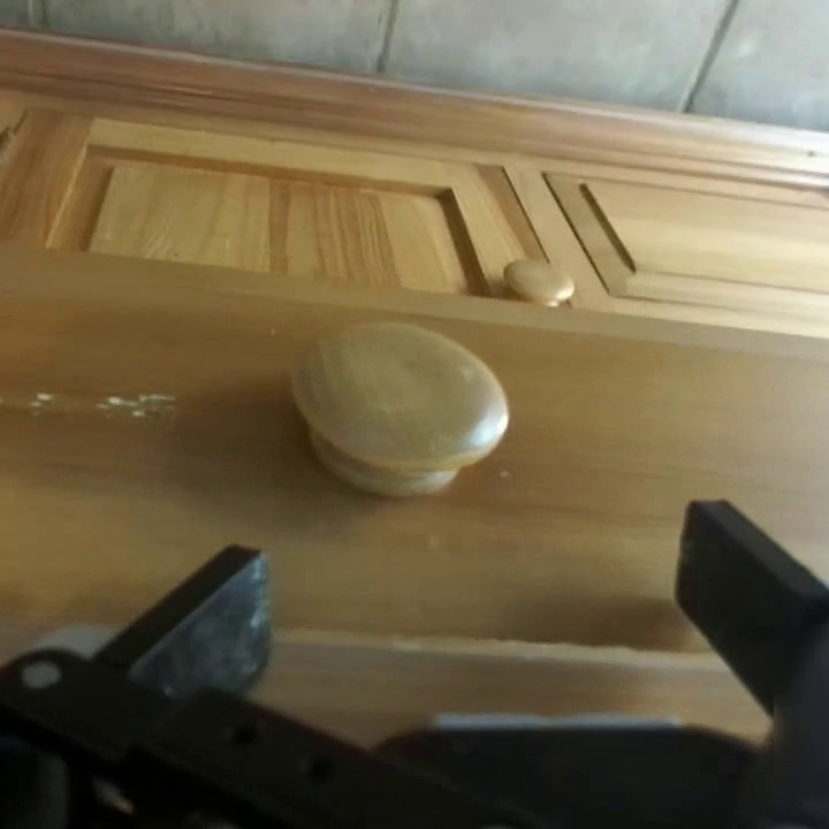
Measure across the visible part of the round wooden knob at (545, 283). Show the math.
True size ≈ 4.4 cm
Endpoints: (505, 272), (574, 292)
Size in the image = √((574 − 505)² + (292 − 272)²) = 72 px
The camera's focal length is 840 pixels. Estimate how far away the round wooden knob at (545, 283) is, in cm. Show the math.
Depth = focal length × true size ÷ size in the image = 840 × 4.4 ÷ 72 = 51.3 cm
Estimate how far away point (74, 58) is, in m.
0.716
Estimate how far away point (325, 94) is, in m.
0.730
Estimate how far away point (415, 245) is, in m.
0.568
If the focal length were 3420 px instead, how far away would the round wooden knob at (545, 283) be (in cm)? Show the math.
Depth = focal length × true size ÷ size in the image = 3420 × 4.4 ÷ 72 = 209.0 cm
